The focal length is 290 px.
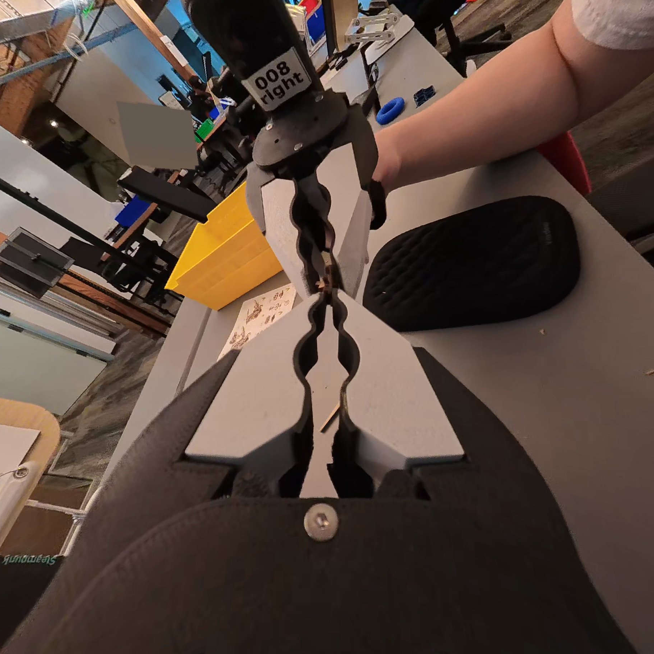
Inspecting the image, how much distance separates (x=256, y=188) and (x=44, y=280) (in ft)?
7.719

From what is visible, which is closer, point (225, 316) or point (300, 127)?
point (300, 127)

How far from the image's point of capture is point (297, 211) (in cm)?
18.3

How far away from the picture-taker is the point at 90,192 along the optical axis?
4.763 metres

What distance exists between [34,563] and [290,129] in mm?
442

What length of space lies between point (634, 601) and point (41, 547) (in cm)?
295.4

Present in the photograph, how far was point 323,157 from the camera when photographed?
0.614 feet

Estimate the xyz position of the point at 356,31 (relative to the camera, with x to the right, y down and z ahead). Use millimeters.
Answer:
(104, -1038, 987)

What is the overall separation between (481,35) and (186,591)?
8.974 feet

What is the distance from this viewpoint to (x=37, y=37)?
4385 mm

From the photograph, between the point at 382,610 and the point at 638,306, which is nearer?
the point at 382,610

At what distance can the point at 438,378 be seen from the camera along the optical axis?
0.084 metres

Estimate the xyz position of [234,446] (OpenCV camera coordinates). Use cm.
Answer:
(-2.1, 2.7, 6.8)

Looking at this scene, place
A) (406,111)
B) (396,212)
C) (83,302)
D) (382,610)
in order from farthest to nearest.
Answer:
(83,302) → (406,111) → (396,212) → (382,610)

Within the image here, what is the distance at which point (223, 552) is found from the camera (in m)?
0.048

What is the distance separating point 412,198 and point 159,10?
7.264m

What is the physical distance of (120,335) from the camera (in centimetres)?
409.3

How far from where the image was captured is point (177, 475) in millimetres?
62

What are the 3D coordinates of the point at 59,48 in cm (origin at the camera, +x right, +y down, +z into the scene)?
(-430.4, -449.1, 460.8)

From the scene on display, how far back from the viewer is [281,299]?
456mm

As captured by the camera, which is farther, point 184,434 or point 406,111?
point 406,111

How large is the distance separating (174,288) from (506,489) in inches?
22.40

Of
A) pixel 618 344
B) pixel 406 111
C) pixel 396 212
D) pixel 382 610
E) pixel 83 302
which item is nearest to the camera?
pixel 382 610
